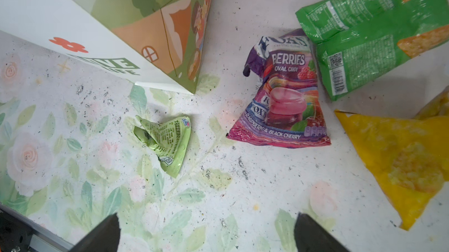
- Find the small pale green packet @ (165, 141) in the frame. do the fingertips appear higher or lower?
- lower
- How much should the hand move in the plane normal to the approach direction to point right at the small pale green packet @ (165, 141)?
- left: 5.4 cm; down: 5.4 cm
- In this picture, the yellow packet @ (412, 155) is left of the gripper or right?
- right
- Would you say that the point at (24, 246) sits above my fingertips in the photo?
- no
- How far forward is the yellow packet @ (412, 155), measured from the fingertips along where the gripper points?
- about 6.9 cm
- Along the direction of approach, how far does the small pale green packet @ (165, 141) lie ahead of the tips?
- about 15.5 cm
